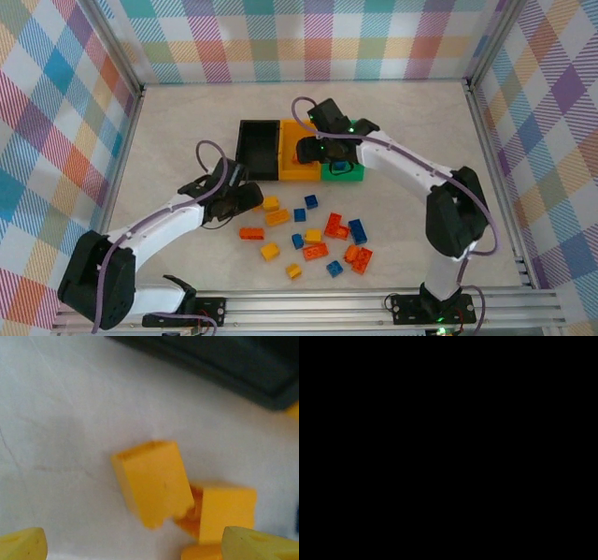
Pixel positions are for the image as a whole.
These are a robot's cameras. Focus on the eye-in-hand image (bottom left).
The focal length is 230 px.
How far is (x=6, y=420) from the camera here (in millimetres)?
119

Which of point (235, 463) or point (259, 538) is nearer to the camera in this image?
point (259, 538)

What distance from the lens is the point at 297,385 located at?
13.7 centimetres

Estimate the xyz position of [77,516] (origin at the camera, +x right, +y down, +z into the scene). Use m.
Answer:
(-0.044, 0.042, 0.136)

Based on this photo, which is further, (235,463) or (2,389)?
(235,463)

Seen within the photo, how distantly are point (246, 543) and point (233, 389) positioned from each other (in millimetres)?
94

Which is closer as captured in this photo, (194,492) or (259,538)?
(259,538)

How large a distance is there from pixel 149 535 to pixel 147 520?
0.137 ft

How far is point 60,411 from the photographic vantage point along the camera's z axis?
13.0 cm

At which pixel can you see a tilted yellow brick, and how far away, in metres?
(152, 481), 0.120 metres

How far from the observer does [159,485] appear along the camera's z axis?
121 millimetres

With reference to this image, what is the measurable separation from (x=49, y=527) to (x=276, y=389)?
6.22 inches

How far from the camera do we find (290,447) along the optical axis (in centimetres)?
19.8

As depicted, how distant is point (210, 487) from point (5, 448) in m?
0.118

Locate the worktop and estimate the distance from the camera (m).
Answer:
(36, 428), 0.125 m

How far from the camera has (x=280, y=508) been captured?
19.8 centimetres

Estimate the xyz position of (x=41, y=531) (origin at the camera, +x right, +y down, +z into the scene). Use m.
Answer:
(-0.042, 0.032, 0.085)

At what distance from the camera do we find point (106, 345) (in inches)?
5.42

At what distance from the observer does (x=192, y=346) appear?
0.121 metres
